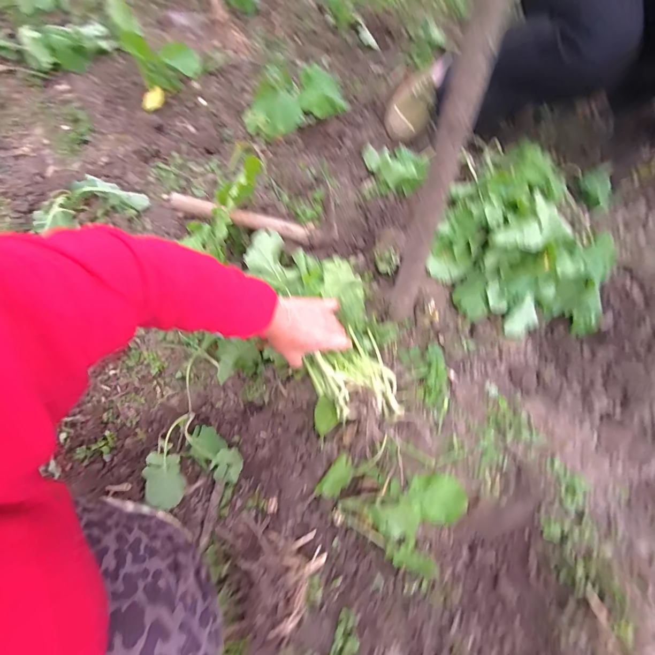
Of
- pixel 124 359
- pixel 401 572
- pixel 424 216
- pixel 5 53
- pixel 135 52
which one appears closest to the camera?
pixel 424 216

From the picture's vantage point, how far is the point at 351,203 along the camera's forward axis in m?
0.754

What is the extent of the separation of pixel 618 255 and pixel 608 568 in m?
0.559

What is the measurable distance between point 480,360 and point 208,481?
20.81 inches

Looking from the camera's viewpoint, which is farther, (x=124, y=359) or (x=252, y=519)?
(x=124, y=359)

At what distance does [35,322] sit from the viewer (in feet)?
0.620

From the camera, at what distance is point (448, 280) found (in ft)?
2.046

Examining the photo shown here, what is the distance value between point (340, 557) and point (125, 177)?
872 millimetres

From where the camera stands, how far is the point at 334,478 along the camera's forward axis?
1.810ft

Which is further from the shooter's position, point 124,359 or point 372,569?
point 124,359

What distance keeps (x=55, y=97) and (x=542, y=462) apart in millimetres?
1331

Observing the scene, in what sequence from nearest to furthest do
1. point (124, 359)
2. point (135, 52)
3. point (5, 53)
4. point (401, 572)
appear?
point (401, 572) < point (124, 359) < point (135, 52) < point (5, 53)

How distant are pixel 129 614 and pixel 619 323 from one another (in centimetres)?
84.7

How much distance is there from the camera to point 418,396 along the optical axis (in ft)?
1.852

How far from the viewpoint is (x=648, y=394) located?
57.4 centimetres

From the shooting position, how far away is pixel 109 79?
880mm

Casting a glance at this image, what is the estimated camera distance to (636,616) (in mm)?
481

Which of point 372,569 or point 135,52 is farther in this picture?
point 135,52

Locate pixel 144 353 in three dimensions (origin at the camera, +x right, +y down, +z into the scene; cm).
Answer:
(-35.2, 5.1, 64.8)

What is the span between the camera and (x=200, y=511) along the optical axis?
22.07 inches

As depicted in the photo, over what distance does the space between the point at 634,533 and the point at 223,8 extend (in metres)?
1.419

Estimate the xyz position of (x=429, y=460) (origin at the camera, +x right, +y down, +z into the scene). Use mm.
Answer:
(162, 211, 535)

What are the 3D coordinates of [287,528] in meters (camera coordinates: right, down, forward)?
(-0.064, 0.321, 0.537)
